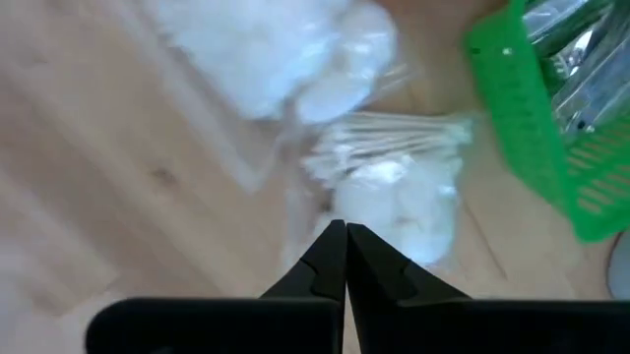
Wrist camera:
Is it the white packets at (395, 197) or the point at (317, 63) that's farther from the camera? -> the white packets at (395, 197)
Work out how far the point at (552, 169) is from the green tray at (521, 128). I need it in meters. -> approx. 0.024m
What's the distance from my viewpoint to the green tray at (521, 128)? I need it in meters. -> approx. 0.148m
